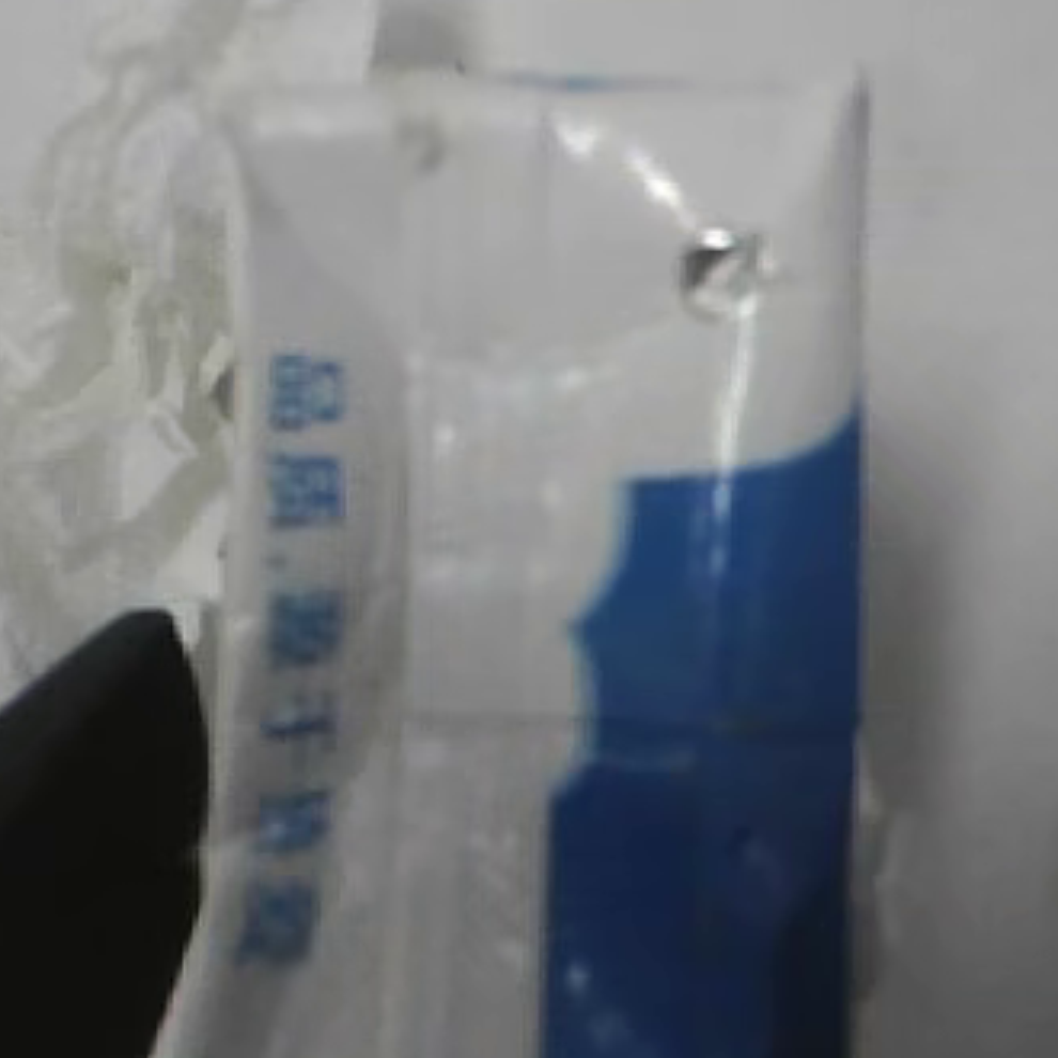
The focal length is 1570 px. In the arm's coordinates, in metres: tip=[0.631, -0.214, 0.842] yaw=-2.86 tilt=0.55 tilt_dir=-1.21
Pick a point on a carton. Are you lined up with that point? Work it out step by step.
Carton: at (556, 694)
Going straight down, the gripper lands at: (661, 736)
Gap right in the image ≈ -0.003 m
Gap up in the image ≈ 0.006 m
Image right, in the arm's axes = (cos(yaw), sin(yaw)) = (cos(-2.86), sin(-2.86)) = (-0.961, -0.278)
Image up, in the arm's axes = (-sin(yaw), cos(yaw)) = (0.278, -0.961)
Move = gap right * image right + gap up * image up = -0.003 * (-0.961, -0.278) + 0.006 * (0.278, -0.961) = (0.005, -0.005) m
Target = tip + move = (0.631, -0.214) + (0.005, -0.005) = (0.636, -0.219) m
Length of the move = sqrt(0.005^2 + (-0.005)^2) = 0.007 m
Lined up (within 0.02 m)? 0.007 < 0.02, so yes
